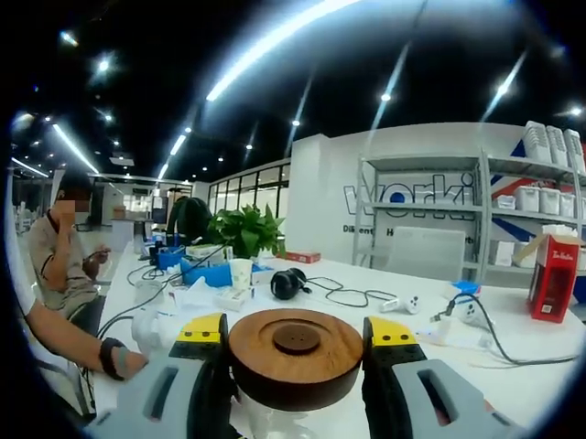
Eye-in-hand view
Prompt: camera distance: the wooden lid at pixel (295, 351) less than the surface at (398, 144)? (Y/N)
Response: Y

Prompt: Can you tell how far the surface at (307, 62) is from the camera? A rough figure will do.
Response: The camera is 164 centimeters from the surface at (307, 62).

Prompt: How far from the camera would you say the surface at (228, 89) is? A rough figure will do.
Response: I'd estimate 206 centimeters.

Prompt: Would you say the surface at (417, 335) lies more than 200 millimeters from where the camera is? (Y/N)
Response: Y

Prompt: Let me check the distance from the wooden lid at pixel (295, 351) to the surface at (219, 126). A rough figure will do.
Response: Approximately 389 centimeters.

